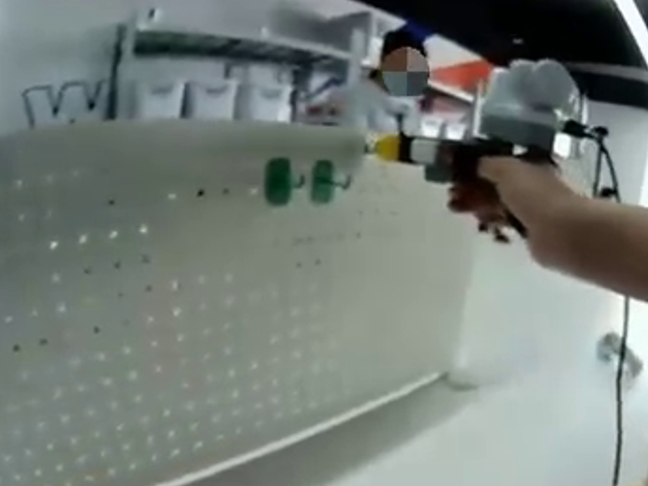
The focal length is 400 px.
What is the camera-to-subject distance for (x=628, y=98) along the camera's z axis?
411.8 cm

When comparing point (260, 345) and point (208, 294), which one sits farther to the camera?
point (260, 345)

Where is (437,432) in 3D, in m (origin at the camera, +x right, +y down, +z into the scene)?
(0.151, 0.251, 0.477)

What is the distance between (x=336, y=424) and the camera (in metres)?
0.49

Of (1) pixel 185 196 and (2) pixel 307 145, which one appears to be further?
(2) pixel 307 145

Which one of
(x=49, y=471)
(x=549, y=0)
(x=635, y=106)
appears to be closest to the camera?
(x=49, y=471)

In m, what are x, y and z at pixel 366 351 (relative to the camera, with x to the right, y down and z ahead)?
(0.054, 0.138, 0.497)

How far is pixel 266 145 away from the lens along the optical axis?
0.36 meters

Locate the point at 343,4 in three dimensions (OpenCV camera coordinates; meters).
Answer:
(0.103, -2.089, 3.042)

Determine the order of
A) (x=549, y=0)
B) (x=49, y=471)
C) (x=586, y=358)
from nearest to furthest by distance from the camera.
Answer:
(x=49, y=471) < (x=586, y=358) < (x=549, y=0)

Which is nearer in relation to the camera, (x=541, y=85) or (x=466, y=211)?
(x=541, y=85)

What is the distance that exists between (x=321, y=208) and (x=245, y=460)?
0.986 feet

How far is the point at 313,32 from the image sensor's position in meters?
2.97

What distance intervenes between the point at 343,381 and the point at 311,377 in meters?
0.06

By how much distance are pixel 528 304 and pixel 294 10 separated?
9.374 feet

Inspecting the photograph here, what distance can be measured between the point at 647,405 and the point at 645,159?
5169 millimetres

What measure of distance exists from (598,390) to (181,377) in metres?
0.68

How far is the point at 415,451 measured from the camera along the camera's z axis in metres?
0.44

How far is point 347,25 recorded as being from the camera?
2778mm

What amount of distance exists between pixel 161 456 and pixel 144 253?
21.3 centimetres

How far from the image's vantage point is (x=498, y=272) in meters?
1.30

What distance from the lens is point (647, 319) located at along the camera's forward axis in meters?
0.94

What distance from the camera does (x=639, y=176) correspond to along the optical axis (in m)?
4.00
